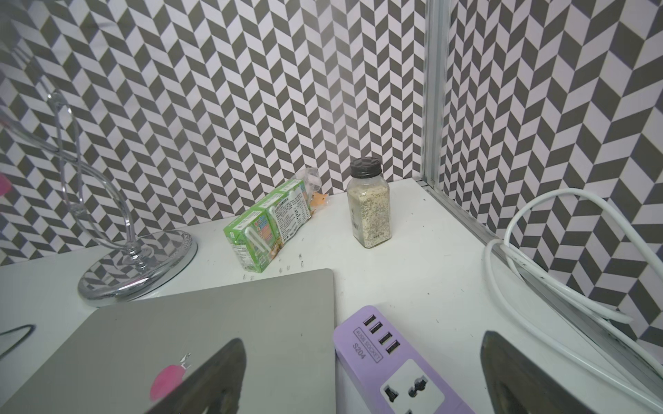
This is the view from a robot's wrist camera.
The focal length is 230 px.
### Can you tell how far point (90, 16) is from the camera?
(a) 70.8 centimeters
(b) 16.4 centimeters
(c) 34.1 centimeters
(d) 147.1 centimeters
(c)

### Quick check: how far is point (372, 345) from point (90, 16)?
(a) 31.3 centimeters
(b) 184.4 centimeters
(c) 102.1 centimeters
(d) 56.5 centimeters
(d)

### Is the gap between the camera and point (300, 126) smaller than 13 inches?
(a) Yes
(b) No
(b)

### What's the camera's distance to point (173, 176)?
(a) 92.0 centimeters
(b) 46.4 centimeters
(b)

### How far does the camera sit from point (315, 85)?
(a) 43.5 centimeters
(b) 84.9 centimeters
(a)

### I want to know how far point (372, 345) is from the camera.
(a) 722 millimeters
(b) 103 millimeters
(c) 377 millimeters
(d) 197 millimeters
(d)

